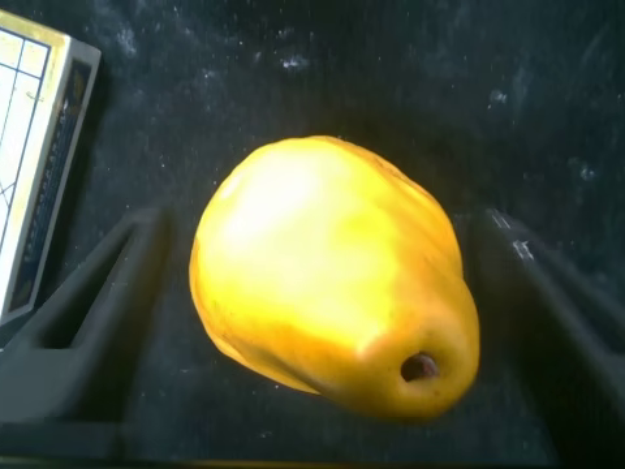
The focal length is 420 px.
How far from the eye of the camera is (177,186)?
0.141m

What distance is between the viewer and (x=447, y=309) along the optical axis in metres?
0.070

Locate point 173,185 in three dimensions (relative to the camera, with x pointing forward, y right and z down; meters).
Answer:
(0.141, -0.047, -0.016)

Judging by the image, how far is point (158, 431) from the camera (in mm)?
153

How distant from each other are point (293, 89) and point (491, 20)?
64 millimetres

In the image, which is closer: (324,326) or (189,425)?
(324,326)

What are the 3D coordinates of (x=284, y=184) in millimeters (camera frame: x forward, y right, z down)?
(93, -6, -11)

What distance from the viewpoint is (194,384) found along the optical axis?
0.493ft

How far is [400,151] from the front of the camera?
0.139 m

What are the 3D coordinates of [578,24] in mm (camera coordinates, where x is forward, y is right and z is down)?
(133, 81, -64)

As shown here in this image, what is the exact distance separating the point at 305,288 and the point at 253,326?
0.054ft

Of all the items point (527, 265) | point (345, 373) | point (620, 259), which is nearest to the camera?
point (345, 373)

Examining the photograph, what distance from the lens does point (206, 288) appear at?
99mm

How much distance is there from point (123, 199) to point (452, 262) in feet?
0.357

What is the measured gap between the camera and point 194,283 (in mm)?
106

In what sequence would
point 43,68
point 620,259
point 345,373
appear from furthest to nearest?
point 620,259 > point 43,68 > point 345,373

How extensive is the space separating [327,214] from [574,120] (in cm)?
10.1

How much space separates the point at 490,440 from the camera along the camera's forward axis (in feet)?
0.497

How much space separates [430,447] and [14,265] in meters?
0.155

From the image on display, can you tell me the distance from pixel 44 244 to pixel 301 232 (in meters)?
0.109

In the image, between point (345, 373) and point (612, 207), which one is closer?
point (345, 373)

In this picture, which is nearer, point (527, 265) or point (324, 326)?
point (324, 326)

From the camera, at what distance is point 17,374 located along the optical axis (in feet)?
0.230
